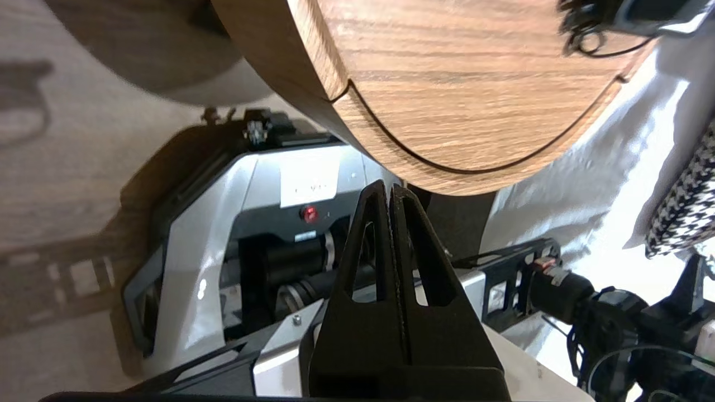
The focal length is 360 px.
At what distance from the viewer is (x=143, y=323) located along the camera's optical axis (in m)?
0.636

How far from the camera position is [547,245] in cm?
68.5

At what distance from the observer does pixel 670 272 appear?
0.662 meters

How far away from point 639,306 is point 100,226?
3.271 ft

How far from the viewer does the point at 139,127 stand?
2.367ft

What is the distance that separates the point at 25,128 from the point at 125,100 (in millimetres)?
167

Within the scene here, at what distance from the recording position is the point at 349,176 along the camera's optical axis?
0.678 m

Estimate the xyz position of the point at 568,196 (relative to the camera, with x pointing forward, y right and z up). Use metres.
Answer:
(0.689, 0.399, 0.014)

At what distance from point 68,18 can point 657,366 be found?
104.1 centimetres

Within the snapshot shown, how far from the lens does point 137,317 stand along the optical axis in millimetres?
622

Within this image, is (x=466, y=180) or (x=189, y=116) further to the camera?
(x=189, y=116)

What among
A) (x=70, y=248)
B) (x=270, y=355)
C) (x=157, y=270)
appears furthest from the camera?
(x=70, y=248)

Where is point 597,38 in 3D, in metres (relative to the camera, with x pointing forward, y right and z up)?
(0.295, 0.195, 0.134)

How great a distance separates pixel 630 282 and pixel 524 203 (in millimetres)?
245

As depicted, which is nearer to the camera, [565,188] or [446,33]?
[446,33]

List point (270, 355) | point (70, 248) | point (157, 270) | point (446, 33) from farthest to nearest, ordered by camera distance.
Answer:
point (70, 248)
point (157, 270)
point (270, 355)
point (446, 33)

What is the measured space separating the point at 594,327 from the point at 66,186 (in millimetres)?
969

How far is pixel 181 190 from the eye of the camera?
1.967 feet

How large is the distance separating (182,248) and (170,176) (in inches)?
10.64

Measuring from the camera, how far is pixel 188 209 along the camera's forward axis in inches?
22.29

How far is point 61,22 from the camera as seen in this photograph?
1.990ft

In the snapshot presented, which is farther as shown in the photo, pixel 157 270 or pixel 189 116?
pixel 189 116

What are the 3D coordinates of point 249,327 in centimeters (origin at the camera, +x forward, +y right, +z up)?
(80.0, -23.7, -27.2)
